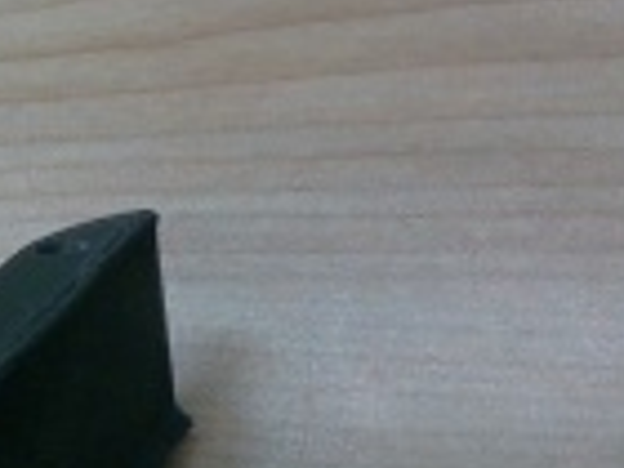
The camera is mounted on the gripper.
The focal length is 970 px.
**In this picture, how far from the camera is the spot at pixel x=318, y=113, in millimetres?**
122 mm

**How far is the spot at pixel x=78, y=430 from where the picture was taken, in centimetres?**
7.7 cm

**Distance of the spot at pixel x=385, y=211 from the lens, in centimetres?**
11.4 cm

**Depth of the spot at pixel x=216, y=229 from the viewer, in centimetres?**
11.7 cm

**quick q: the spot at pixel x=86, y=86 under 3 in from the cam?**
No

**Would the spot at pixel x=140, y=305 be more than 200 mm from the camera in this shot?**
No

